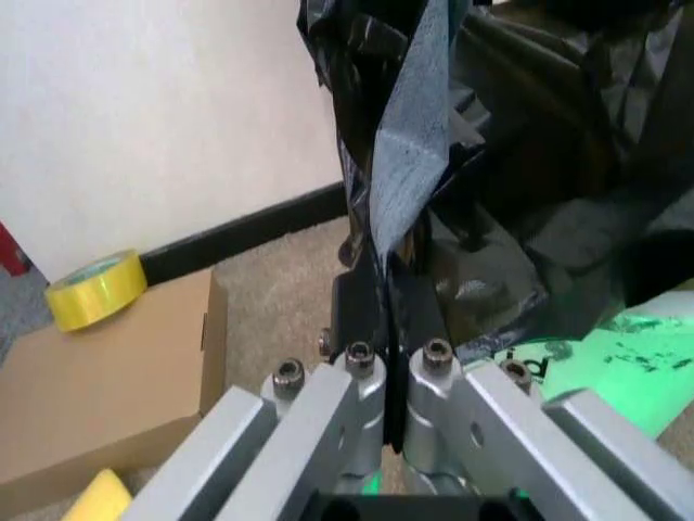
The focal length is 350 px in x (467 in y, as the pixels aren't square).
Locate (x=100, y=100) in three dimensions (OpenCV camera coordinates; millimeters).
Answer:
(-329, -162, 464)

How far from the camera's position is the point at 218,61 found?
474 mm

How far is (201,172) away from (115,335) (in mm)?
213

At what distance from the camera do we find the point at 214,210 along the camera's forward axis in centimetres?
58.0

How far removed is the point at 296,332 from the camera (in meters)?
0.510

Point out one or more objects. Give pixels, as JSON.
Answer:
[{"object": "bag", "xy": [542, 141]}]

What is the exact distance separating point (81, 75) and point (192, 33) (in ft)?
0.480

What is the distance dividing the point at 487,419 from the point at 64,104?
1.917ft

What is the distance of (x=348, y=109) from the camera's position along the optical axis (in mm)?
141

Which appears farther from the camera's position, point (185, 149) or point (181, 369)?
point (185, 149)

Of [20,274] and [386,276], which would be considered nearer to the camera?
[386,276]

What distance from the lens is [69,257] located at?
1.844 feet

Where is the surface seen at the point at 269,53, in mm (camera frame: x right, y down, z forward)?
(-107, -216, 485)

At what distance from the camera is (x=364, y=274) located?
121mm

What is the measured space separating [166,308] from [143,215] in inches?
5.47

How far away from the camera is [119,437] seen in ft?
1.288

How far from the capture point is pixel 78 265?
0.572 meters

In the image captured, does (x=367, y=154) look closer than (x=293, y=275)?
Yes
